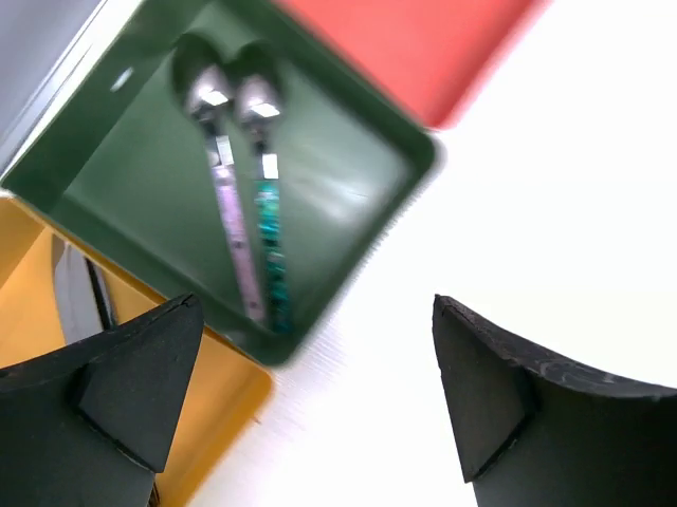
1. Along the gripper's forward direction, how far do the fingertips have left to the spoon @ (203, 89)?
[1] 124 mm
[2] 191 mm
[2] 191 mm
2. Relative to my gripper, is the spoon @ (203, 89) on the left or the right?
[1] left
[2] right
[1] left
